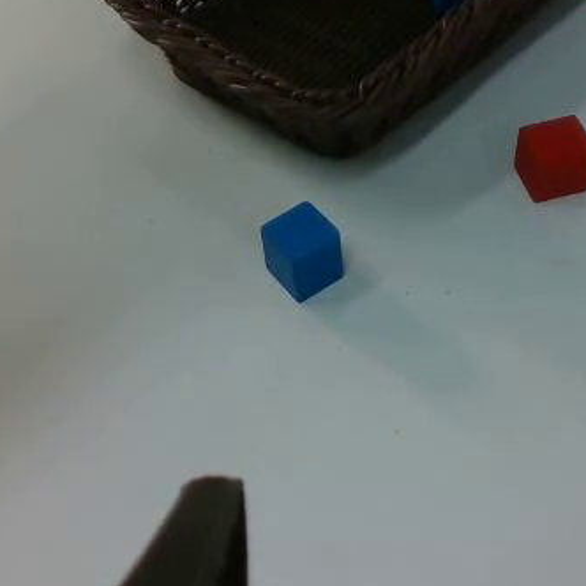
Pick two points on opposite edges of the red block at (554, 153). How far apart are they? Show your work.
Physical size ≈ 3.7 cm
Opposite edges: (547, 120), (564, 194)
Size in the image = √((564 - 547)² + (194 - 120)²) = 76 px
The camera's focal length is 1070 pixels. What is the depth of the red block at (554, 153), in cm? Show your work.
Depth = focal length × physical size / size in the image = 1070 × 3.7 / 76 = 52.1 cm
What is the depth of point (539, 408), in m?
0.455
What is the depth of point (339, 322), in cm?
49.3
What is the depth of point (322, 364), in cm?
47.8
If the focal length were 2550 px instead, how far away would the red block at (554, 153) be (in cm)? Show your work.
Depth = focal length × physical size / size in the image = 2550 × 3.7 / 76 = 124.1 cm
